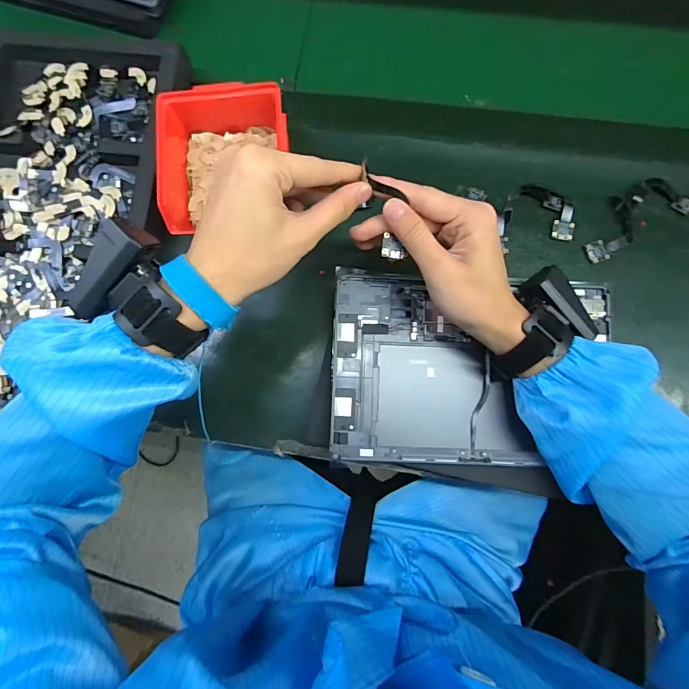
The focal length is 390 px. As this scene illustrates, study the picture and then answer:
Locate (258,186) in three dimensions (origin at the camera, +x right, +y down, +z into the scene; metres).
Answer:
(-0.052, -0.096, 0.234)

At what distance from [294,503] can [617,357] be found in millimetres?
399

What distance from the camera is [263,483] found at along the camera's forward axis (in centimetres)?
52.5

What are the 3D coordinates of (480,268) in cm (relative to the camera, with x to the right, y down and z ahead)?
(9.8, -5.5, 28.1)

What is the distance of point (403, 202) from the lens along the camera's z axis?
0.934 ft

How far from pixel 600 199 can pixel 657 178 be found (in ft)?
0.20

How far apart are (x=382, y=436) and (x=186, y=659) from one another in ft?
0.66

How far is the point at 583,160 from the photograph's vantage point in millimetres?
386

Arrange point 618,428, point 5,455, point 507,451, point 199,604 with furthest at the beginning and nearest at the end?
point 199,604, point 507,451, point 618,428, point 5,455

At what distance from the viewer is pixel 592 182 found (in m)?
0.39

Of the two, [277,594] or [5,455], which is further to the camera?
[277,594]

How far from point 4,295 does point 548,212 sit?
567mm

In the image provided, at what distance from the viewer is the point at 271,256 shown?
0.26m

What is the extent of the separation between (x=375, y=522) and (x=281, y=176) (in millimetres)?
408

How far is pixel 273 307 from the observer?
403 millimetres

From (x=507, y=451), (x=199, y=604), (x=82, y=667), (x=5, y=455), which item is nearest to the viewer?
(x=82, y=667)

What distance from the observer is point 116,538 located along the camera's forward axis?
104.7 centimetres

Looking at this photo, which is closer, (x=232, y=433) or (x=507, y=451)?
(x=507, y=451)

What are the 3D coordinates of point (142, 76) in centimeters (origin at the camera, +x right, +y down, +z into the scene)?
(-22.4, -29.7, 42.9)

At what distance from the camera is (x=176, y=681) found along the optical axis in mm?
206

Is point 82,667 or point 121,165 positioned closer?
point 82,667

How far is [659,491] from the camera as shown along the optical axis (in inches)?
10.87

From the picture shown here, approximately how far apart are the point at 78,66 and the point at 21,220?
187 mm
